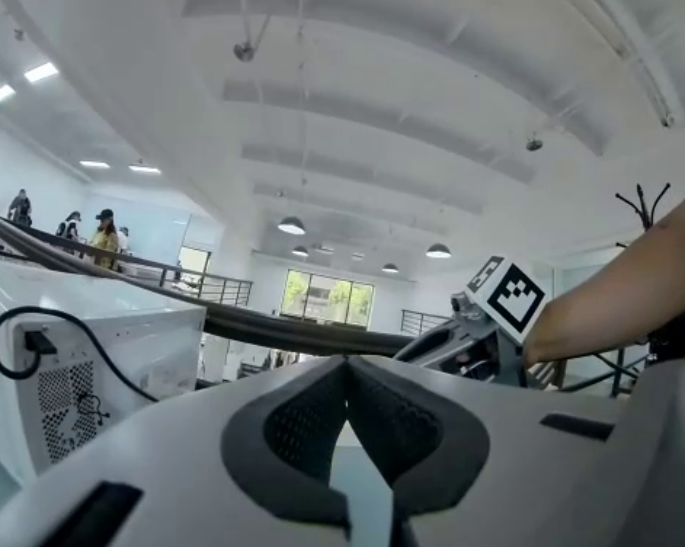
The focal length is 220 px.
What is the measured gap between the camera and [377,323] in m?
7.18

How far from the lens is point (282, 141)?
11.580 ft

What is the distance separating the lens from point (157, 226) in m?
4.26

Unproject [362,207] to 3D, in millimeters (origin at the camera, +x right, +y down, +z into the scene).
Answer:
(507, -1638, 5254)

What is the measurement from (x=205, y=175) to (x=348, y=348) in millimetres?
3883

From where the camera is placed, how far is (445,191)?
414.5 cm

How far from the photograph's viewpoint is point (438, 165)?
11.359 ft

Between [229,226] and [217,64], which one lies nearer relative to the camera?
[217,64]

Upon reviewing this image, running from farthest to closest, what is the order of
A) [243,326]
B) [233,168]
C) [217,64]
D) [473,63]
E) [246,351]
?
1. [246,351]
2. [233,168]
3. [217,64]
4. [473,63]
5. [243,326]

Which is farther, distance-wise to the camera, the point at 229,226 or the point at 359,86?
the point at 229,226

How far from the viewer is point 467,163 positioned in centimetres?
322.3

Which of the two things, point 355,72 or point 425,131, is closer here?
point 355,72

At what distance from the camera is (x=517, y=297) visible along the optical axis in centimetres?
19.0

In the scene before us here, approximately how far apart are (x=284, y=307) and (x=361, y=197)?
13.918ft

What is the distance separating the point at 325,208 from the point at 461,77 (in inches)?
161.55

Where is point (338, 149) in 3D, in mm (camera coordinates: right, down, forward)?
(-81, -2235, 3573)

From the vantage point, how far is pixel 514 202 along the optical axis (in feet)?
12.80

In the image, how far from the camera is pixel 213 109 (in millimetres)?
2544

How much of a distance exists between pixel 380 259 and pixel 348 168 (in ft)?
11.86

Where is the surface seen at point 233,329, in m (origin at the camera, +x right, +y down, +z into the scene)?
(-0.276, 0.147, 0.526)

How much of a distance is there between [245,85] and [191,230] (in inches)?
147.02

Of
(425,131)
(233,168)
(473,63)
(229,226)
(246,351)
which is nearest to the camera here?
(473,63)

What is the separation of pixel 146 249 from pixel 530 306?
6.15 m
